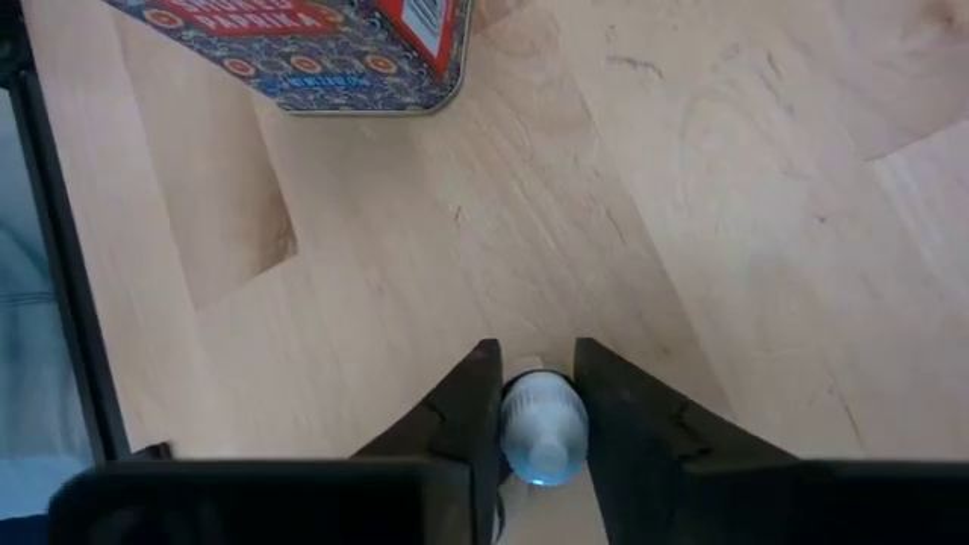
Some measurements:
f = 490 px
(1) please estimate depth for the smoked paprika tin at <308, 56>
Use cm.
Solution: roughly 11.8 cm
